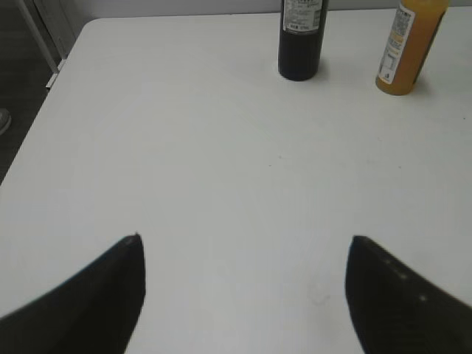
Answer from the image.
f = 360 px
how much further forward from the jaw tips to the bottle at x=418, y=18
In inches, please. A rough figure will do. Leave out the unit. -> 12
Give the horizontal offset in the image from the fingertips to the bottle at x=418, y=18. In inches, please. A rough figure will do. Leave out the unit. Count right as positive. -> +7
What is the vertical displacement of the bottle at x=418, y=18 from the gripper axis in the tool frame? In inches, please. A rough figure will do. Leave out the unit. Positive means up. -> +3
